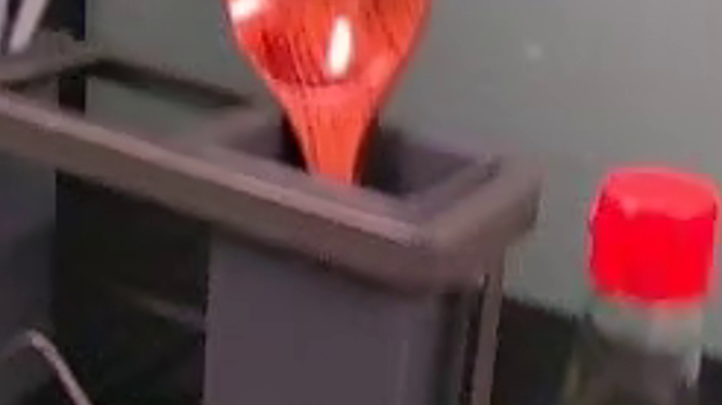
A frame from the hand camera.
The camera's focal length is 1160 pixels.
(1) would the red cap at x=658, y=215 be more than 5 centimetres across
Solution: nope
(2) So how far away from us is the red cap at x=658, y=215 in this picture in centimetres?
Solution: 26.0 centimetres
